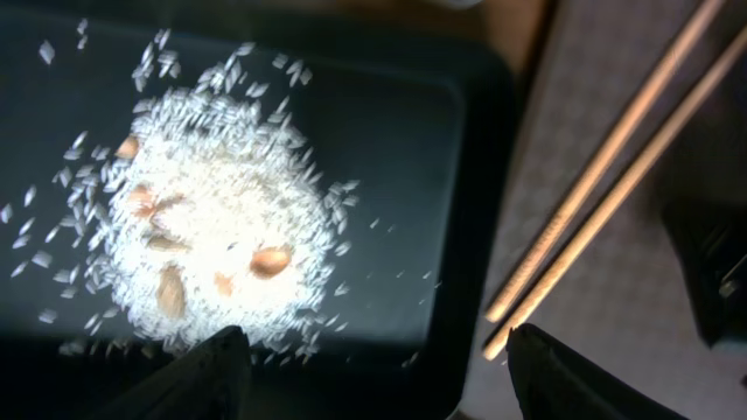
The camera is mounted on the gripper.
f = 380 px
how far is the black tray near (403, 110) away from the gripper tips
That's about 13.3 cm.

